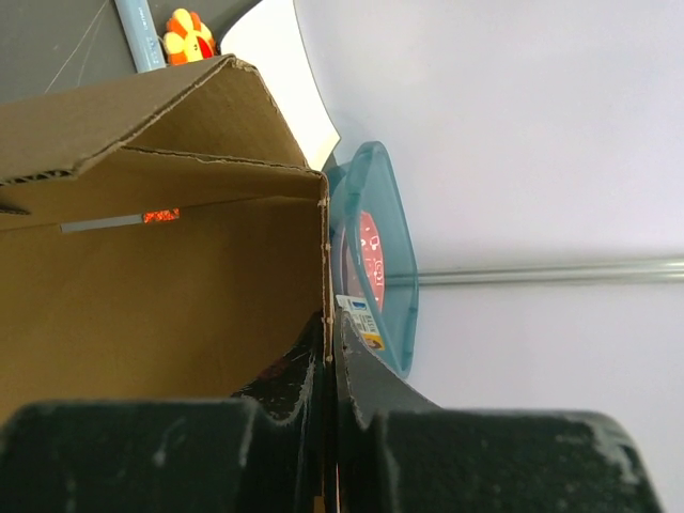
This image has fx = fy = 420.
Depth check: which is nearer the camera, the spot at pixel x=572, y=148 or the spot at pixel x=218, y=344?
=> spot at pixel x=218, y=344
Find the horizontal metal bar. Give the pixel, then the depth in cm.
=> x=556, y=271, 76.7 cm
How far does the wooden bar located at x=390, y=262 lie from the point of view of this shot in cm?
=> Not in the image.
